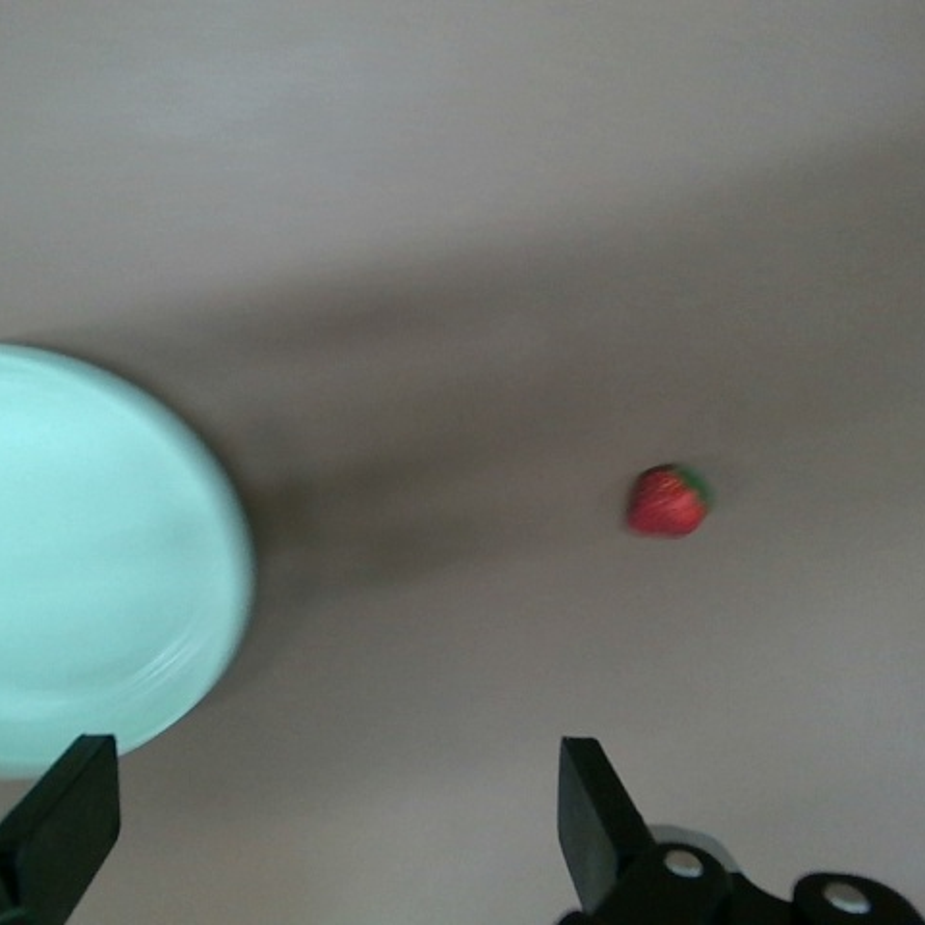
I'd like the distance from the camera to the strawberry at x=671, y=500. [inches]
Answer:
13.6 inches
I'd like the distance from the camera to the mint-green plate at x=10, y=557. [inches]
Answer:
13.1 inches
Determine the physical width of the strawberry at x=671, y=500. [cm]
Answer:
3.6 centimetres
